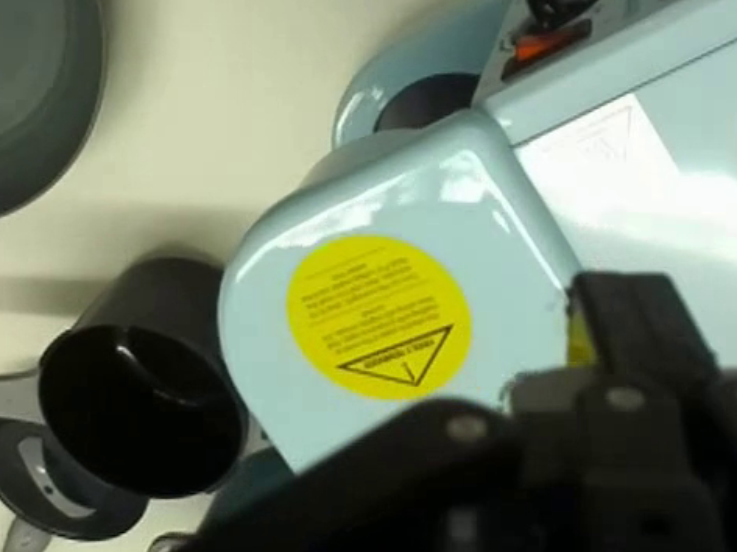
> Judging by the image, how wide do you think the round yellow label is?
6.3 cm
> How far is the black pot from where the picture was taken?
67.2 cm
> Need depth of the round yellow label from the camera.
38.8 cm
